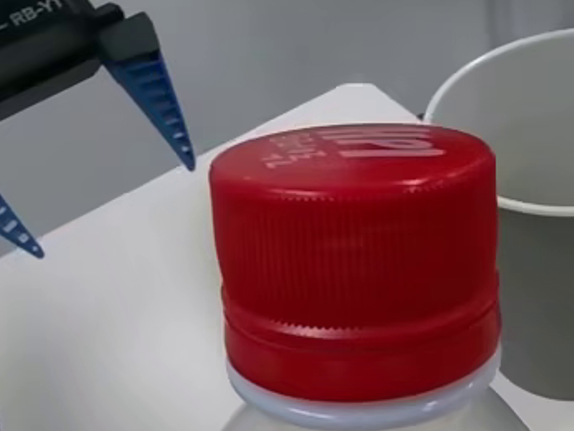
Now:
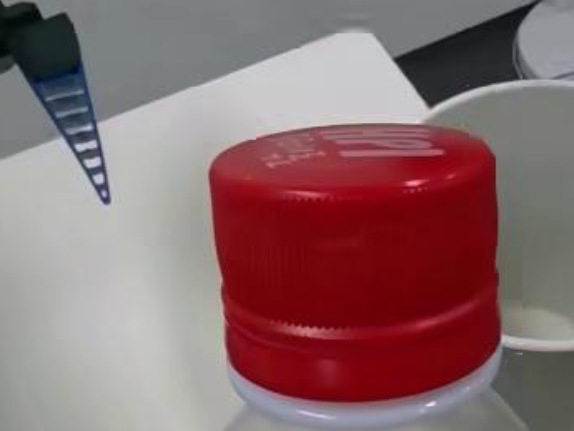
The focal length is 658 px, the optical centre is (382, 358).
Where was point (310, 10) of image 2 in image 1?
[290, 98]
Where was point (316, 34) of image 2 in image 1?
hidden
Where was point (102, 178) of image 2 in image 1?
[185, 143]
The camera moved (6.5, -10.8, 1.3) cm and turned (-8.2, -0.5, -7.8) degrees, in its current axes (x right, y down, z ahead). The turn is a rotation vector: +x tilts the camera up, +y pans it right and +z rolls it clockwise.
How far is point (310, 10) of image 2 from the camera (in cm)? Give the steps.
Match in image 1: (290, 98)
Lens distortion: small
With the camera's turn undone = (290, 98) rotated by (8.2, 0.5, 7.8) degrees = (335, -28)
Parallax in y = -28 - 10 = -38 px
Pixels from centre = -28 - 358 = -386 px
Depth = (focal length * move down - pixels from centre * move ahead) / parallax = (658 * (-10.8) - (-386) * 1.3) / (-38) = (-7106.4 - (-501.8)) / (-38) = -6604.6 / (-38) = 173.8 cm
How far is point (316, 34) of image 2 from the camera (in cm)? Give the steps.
Match in image 1: hidden, so can't triangulate
Estimated depth: about 183.3 cm
